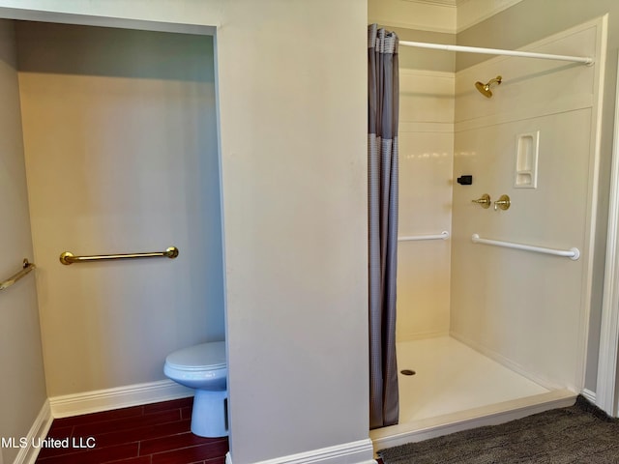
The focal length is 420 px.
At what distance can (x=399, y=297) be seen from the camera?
3131mm

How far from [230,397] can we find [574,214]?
6.51ft

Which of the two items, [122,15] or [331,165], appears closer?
[122,15]

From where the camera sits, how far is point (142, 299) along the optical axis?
2361 millimetres

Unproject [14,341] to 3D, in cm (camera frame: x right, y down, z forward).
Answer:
(-129, 48, 182)

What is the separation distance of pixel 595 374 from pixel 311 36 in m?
2.19

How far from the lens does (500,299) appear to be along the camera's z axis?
9.07ft

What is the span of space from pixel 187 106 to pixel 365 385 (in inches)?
68.2

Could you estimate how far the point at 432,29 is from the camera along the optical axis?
2.96 metres

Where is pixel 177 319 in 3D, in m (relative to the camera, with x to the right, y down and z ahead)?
(-0.78, 0.51, 2.44)

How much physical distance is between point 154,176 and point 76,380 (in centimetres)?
121

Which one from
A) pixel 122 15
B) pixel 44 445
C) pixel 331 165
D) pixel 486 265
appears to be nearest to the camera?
pixel 122 15

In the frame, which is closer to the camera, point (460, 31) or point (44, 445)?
point (44, 445)

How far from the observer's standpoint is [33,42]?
81.7 inches

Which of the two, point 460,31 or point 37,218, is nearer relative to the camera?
point 37,218

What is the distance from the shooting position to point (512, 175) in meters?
2.61

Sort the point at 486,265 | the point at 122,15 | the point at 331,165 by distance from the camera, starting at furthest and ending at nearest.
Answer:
the point at 486,265, the point at 331,165, the point at 122,15

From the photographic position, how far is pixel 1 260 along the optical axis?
1.70 metres

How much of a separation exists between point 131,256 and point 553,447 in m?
2.31

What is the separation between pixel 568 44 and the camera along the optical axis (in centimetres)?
223

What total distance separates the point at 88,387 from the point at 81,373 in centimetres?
9

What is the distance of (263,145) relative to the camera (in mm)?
1608

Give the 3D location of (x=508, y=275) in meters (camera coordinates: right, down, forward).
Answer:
(1.29, 0.28, 2.70)
